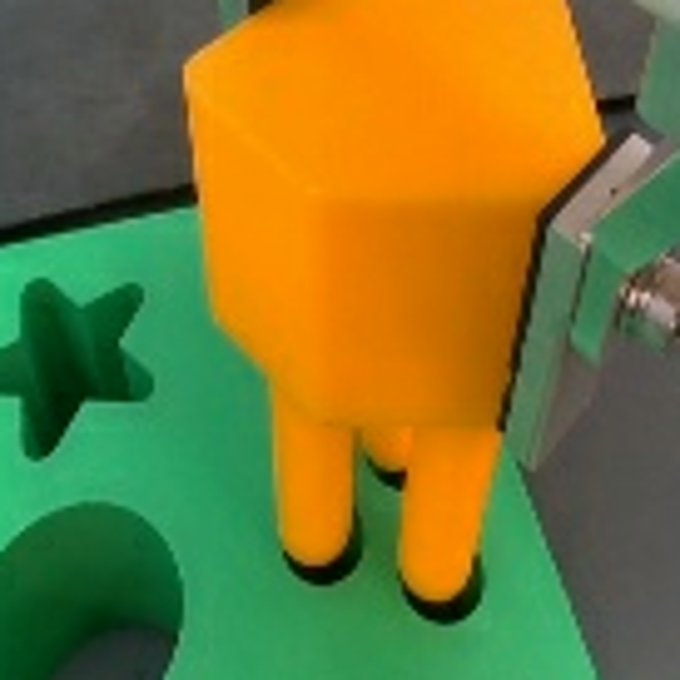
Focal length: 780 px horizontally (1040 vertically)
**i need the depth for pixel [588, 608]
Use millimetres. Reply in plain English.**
The z-distance from the camera to pixel [588, 608] is 244mm.

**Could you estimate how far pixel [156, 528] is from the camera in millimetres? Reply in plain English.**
Pixel [156, 528] lies at roughly 201mm from the camera.

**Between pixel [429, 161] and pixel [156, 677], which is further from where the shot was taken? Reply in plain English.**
When pixel [156, 677] and pixel [429, 161] are compared by camera distance, the farther is pixel [156, 677].

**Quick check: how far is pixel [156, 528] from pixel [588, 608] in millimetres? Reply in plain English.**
As the crow flies, pixel [156, 528] to pixel [588, 608] is 138mm.

